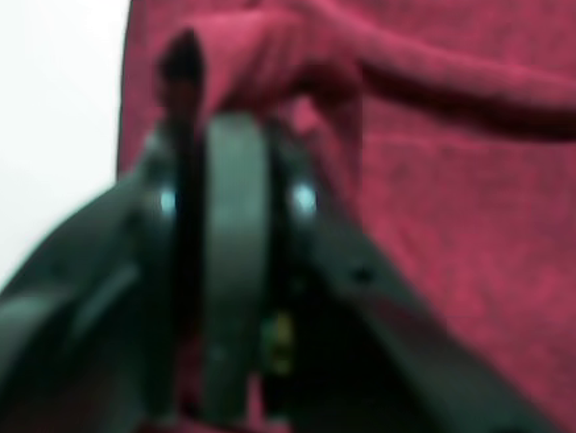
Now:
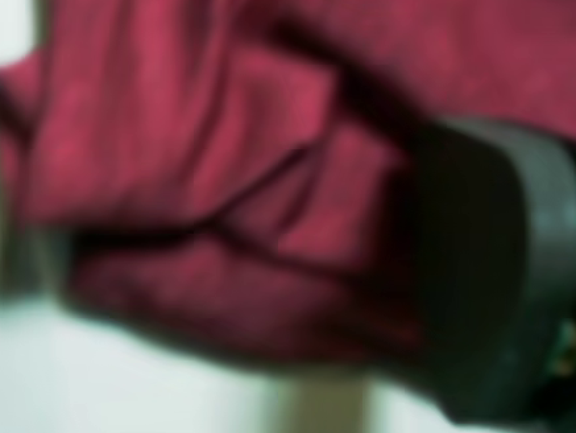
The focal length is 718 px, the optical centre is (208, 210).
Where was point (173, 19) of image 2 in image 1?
hidden
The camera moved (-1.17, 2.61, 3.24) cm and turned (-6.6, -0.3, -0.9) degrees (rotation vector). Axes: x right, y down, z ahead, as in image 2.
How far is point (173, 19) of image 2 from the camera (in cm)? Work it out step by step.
In image 1: hidden, so can't triangulate
Estimated depth ≈ 11.0 cm
